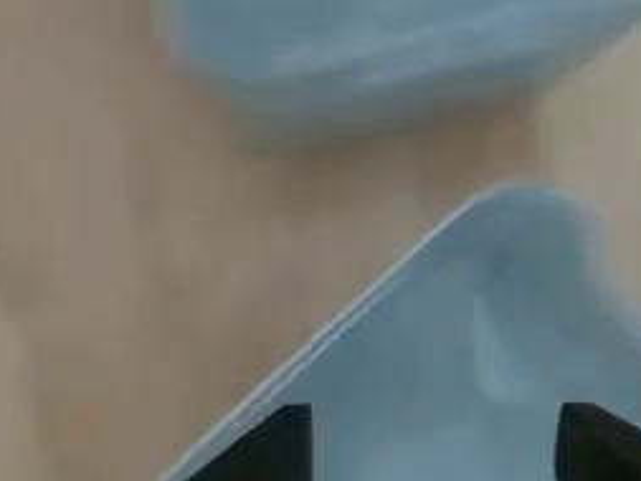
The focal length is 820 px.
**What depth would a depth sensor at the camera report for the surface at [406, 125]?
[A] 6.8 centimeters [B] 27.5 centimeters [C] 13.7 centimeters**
[B]

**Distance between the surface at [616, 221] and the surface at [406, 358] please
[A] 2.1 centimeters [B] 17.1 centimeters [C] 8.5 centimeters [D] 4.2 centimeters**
[C]

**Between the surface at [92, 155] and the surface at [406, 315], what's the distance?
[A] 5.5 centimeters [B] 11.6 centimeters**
[B]

